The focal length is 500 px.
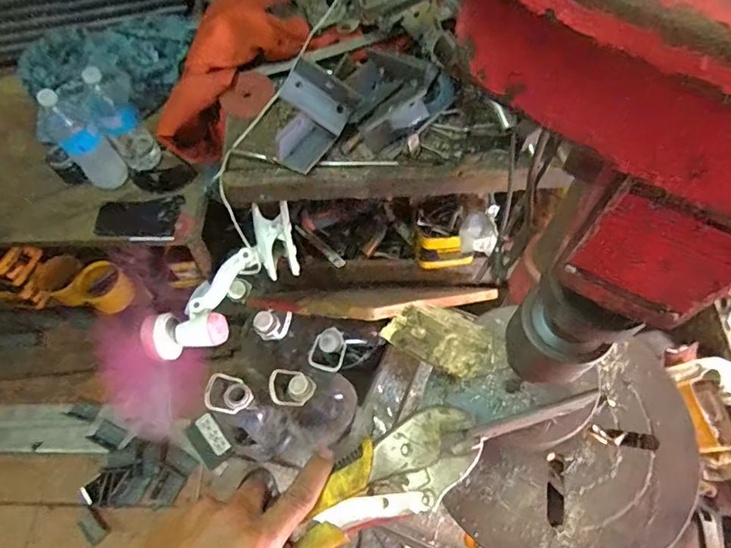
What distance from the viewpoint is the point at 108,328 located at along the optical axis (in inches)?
51.76

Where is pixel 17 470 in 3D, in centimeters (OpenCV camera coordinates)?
(-86.0, 48.6, 124.4)

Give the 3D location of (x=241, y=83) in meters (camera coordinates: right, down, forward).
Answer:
(-0.197, -0.302, 0.796)

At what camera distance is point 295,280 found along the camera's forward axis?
3.319 feet

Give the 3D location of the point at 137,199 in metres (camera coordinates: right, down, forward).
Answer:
(-0.492, -0.161, 1.085)

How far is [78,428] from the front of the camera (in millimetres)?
1268

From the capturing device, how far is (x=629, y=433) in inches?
18.20

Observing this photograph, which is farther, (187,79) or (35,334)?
(35,334)

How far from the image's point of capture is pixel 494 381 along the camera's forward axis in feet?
1.39

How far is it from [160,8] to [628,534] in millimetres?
1295

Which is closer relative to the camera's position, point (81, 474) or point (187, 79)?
point (187, 79)

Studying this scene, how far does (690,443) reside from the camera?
0.46 m

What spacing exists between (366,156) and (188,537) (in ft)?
1.87

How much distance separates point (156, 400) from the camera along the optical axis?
4.291 ft

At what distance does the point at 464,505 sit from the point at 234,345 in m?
0.97

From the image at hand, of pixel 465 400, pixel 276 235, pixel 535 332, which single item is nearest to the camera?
pixel 535 332

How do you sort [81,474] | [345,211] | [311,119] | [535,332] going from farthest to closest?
[81,474]
[345,211]
[311,119]
[535,332]

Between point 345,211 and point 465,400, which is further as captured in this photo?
point 345,211

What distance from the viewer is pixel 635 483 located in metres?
0.45

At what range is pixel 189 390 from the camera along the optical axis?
1.33 m

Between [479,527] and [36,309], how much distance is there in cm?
127.8

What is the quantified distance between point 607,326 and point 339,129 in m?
0.57

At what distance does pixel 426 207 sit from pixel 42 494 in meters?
1.17
